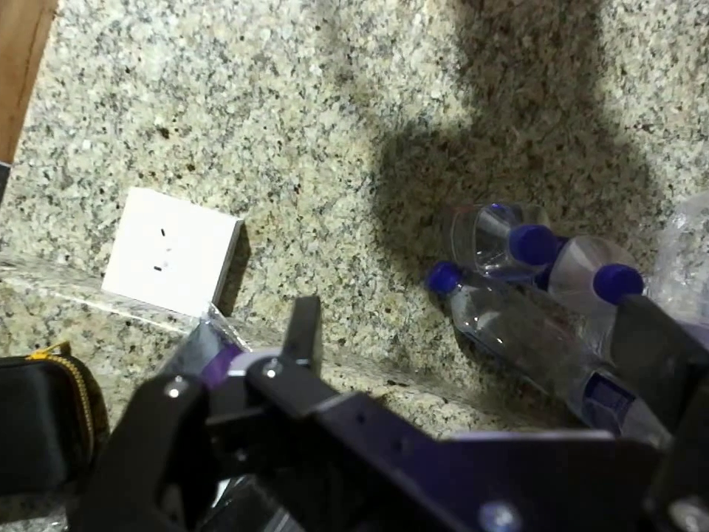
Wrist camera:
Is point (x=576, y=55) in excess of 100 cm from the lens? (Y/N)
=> N
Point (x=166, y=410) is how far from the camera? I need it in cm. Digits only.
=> 10.2
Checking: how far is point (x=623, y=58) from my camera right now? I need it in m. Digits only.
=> 0.549
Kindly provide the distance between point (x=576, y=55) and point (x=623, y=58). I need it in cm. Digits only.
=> 5.0
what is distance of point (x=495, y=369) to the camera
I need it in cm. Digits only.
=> 57.3
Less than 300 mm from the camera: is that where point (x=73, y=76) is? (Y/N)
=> N
